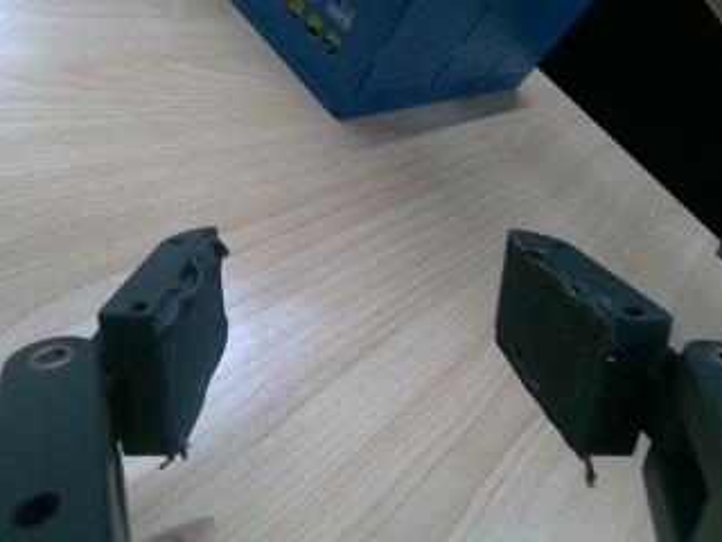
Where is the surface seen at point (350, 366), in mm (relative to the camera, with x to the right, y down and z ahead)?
(-4, 37, 190)

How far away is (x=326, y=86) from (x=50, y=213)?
0.561 feet

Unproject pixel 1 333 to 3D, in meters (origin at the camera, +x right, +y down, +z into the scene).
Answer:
(-0.106, 0.018, 0.136)

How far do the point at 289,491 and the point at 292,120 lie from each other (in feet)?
0.619

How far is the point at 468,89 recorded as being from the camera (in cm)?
37.8

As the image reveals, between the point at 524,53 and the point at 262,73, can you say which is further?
the point at 524,53

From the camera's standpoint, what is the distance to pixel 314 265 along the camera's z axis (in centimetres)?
21.2

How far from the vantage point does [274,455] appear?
0.512 ft

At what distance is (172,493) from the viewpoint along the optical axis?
135 millimetres

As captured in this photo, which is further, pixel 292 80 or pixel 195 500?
pixel 292 80

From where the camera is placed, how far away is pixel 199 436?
0.148 metres

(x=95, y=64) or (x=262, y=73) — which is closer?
(x=95, y=64)

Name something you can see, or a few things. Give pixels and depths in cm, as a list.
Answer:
- blue rack (418, 57): 28.8 cm

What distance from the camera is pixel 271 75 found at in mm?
279

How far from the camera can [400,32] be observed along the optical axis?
25.2cm

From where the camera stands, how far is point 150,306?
0.072 m

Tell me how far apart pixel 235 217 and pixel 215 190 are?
0.052 ft

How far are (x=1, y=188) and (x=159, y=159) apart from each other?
6.1 centimetres
